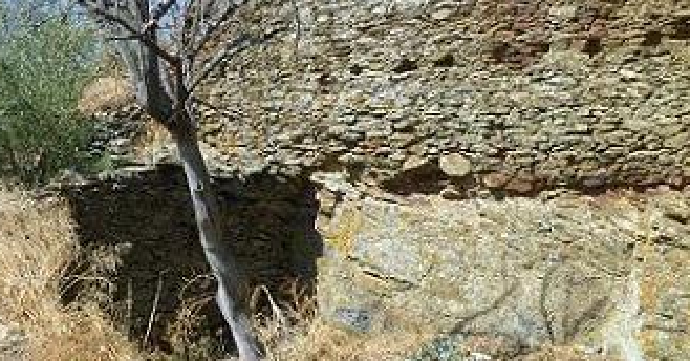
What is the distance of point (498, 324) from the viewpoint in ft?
16.5

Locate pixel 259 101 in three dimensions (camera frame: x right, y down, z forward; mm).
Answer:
(-526, -484, 6314)

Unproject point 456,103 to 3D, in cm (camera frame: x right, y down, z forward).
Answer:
(58, -41, 562)

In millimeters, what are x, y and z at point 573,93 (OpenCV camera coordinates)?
(1097, -429, 5238)

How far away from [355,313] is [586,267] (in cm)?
119

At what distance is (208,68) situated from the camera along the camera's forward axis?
12.8 ft

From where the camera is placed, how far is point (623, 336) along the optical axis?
191 inches

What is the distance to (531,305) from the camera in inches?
197

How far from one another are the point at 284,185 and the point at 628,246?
2.06m

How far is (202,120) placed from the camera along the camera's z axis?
21.2 feet

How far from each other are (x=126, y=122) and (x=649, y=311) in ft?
11.4

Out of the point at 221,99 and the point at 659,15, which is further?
the point at 221,99

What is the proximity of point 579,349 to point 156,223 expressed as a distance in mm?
2368

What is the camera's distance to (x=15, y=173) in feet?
20.9

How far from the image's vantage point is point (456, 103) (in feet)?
18.4

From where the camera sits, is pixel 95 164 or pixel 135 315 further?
pixel 95 164

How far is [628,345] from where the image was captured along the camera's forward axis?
15.8 feet

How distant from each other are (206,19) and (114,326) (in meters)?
1.57

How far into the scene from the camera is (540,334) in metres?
4.93

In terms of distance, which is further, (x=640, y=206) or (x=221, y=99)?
(x=221, y=99)

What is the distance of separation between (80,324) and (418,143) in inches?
92.1
